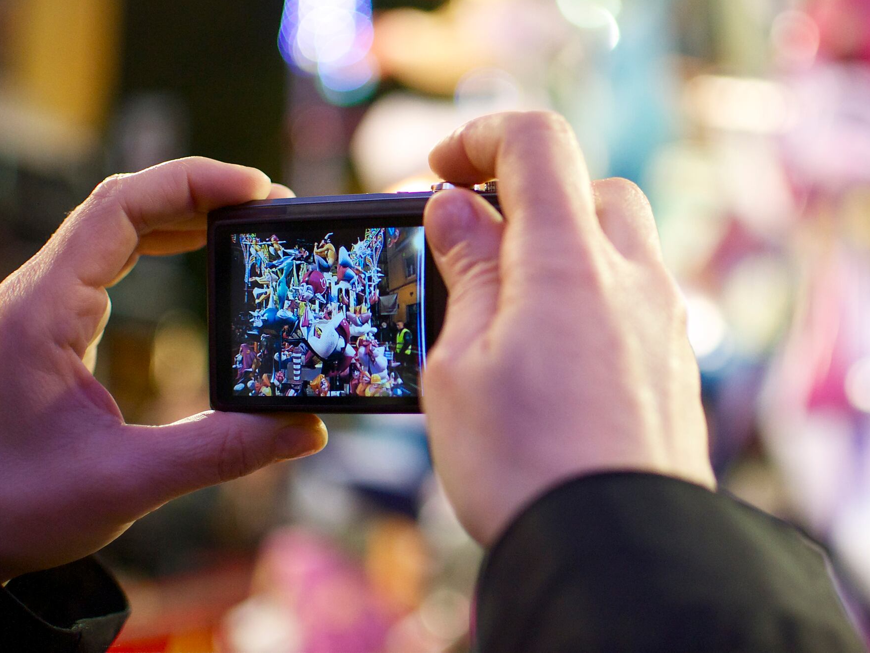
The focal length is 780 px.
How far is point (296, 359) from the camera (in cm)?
22.4
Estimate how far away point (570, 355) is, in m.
0.150
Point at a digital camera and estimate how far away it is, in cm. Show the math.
Pixel: (322, 304)
Opposite edges: (210, 348), (495, 206)
Span in the image = sqrt((495 - 210)^2 + (348 - 206)^2) = 318 px
Physical span ≈ 9.0 cm
Distance = focal length * physical span / span in the image = 780 * 9.0 / 318 = 22.1 cm
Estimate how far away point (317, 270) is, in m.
0.221
